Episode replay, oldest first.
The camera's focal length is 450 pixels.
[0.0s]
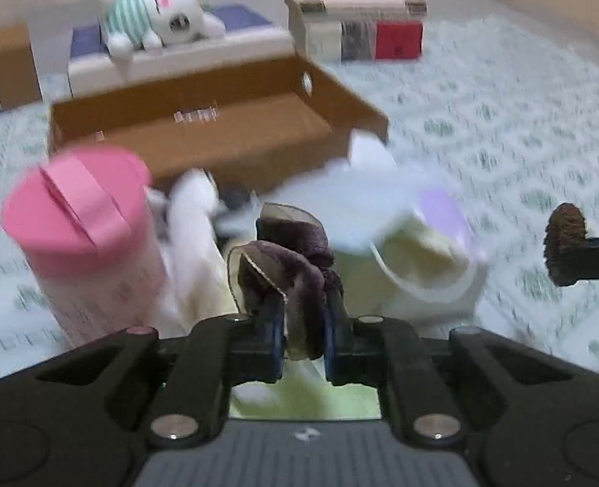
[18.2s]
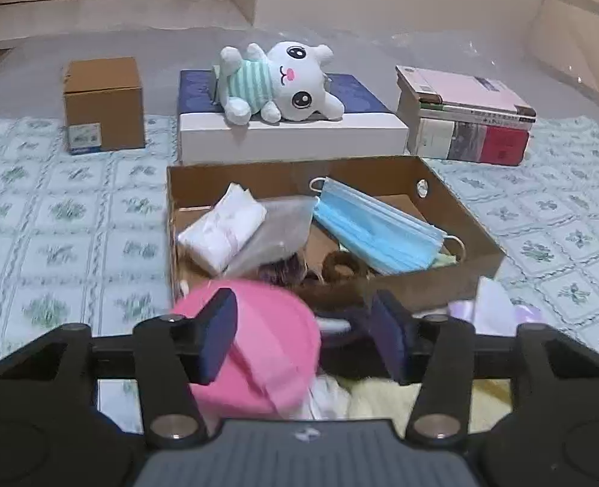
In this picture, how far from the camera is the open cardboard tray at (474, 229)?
19.5 inches
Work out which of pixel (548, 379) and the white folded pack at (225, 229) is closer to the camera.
Pixel (548, 379)
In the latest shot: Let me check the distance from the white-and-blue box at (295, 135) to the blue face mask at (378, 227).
8.2 inches
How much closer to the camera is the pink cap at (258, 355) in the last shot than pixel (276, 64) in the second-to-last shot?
13.6 inches
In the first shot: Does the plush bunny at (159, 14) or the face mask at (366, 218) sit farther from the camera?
The plush bunny
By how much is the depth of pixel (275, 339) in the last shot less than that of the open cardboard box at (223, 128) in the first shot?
11.9 inches
